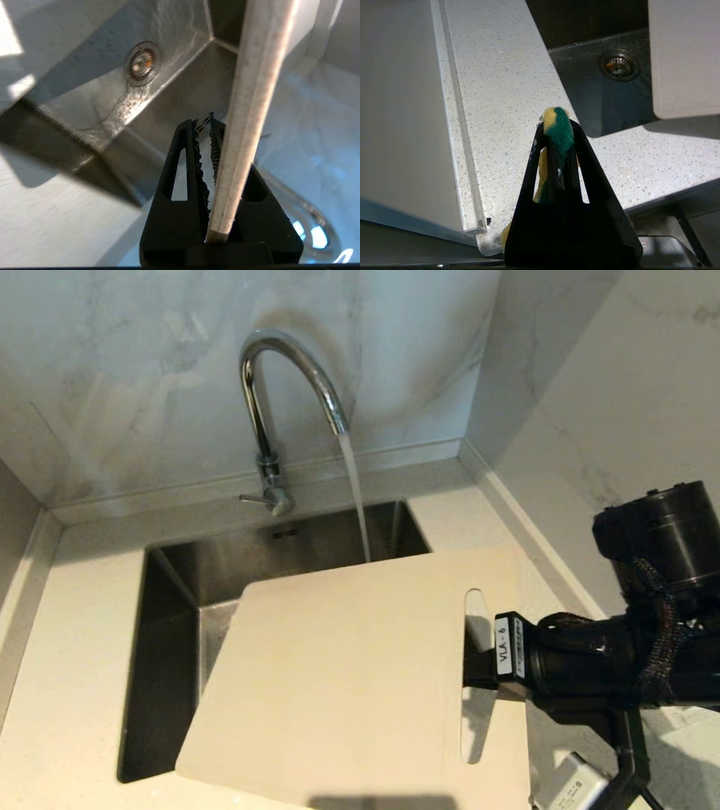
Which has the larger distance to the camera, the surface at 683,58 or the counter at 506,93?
the counter at 506,93
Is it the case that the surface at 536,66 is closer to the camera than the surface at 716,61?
no
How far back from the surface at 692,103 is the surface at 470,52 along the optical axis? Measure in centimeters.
13.2 cm
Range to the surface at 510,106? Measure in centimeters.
36.5 cm
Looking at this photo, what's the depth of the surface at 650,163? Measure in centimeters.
31.8 cm
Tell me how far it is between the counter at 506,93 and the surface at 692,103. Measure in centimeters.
25.0 cm
